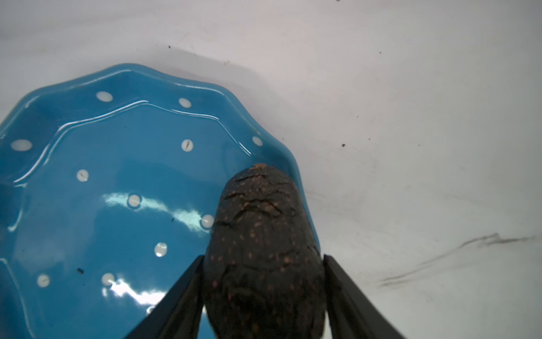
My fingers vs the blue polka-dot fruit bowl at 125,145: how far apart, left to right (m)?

left by 0.08 m

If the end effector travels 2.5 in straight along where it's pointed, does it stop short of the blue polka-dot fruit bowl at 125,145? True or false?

false

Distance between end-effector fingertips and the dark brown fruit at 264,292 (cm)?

about 3 cm

